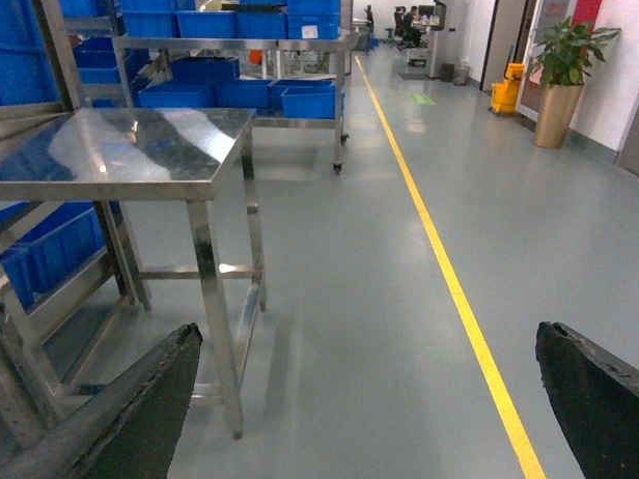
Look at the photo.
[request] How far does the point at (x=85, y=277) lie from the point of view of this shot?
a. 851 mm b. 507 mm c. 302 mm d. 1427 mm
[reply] d. 1427 mm
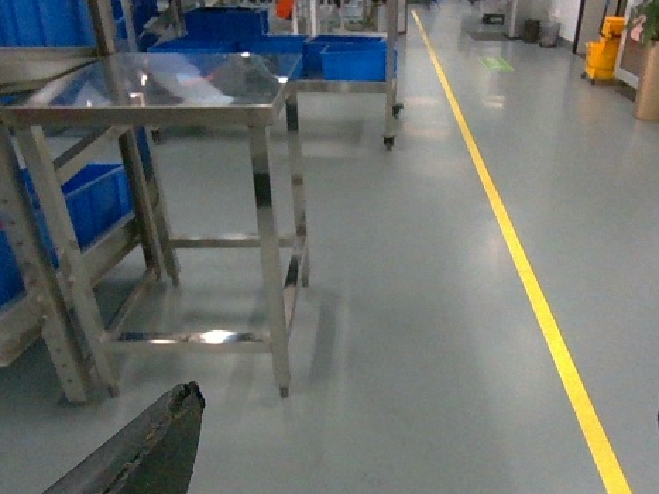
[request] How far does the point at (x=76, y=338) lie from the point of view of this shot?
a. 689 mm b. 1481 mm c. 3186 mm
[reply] b. 1481 mm
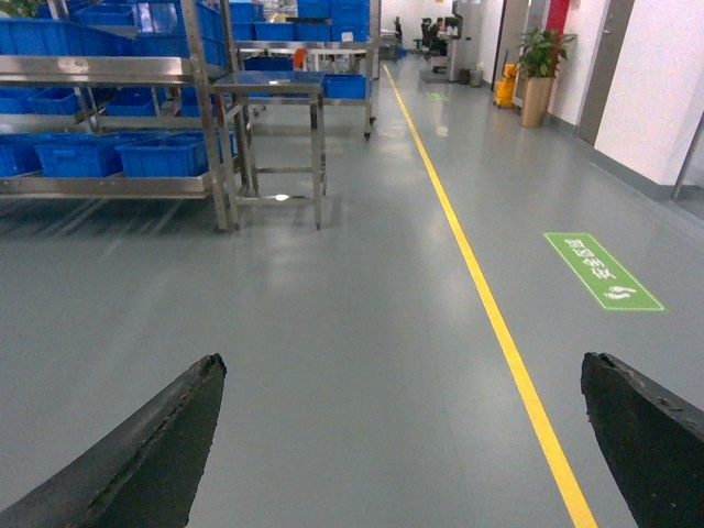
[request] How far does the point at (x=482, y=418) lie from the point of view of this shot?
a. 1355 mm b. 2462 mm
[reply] a. 1355 mm
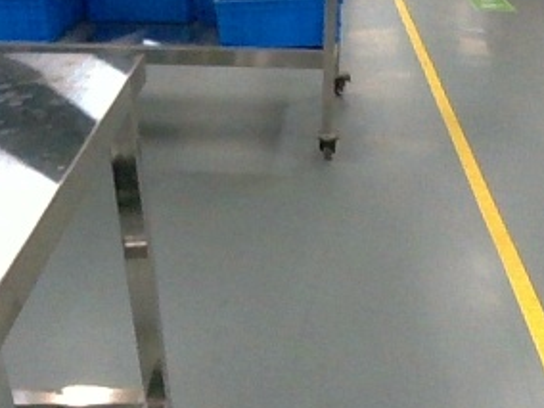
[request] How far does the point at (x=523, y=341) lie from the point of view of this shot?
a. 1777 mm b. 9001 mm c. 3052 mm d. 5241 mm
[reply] a. 1777 mm
